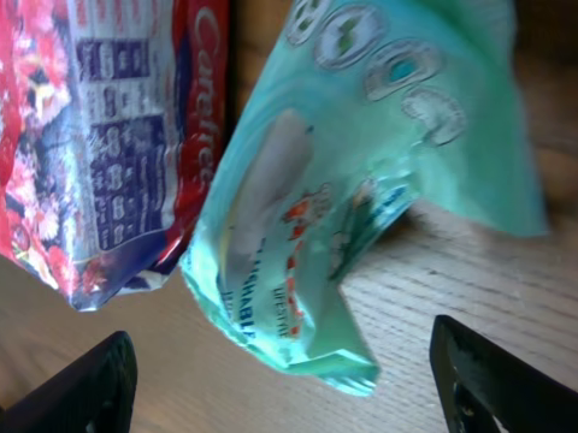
If the red-blue-white foil pack at (x=57, y=101) were slid left in the camera's view with the gripper held still, would the two get closer?

no

If you sort the packet at (x=381, y=124) and the red-blue-white foil pack at (x=57, y=101) by negative x ascending, which is at index 0, the red-blue-white foil pack at (x=57, y=101) or the packet at (x=381, y=124)?

the packet

